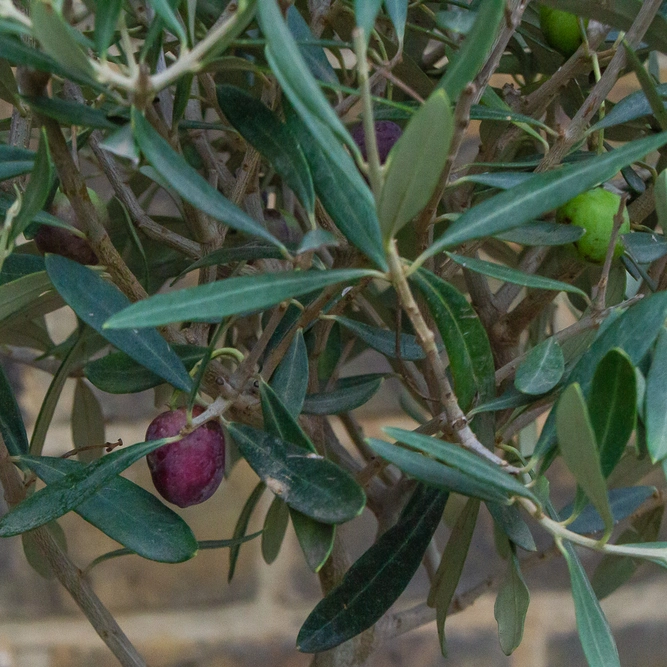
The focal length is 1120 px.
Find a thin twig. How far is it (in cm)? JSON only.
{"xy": [437, 365], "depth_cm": 22.9}
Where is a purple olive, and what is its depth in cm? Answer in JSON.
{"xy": [186, 459], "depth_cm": 26.2}
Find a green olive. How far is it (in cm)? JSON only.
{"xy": [594, 223], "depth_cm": 28.3}
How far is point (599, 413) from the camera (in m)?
0.217
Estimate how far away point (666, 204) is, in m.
0.232
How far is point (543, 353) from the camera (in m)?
0.241
